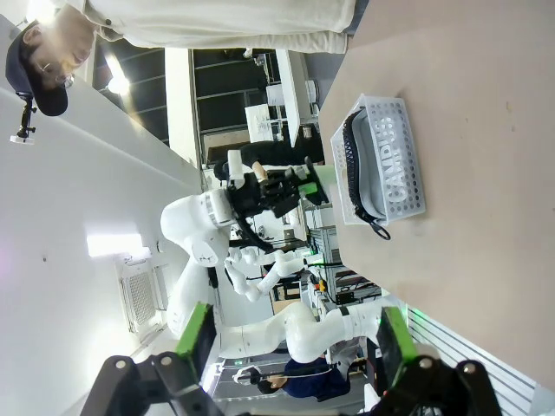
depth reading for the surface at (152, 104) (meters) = 5.31
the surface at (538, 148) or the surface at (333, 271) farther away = surface at (333, 271)
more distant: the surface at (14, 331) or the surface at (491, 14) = surface at (14, 331)
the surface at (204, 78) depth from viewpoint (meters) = 5.45
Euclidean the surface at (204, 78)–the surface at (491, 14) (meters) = 5.95
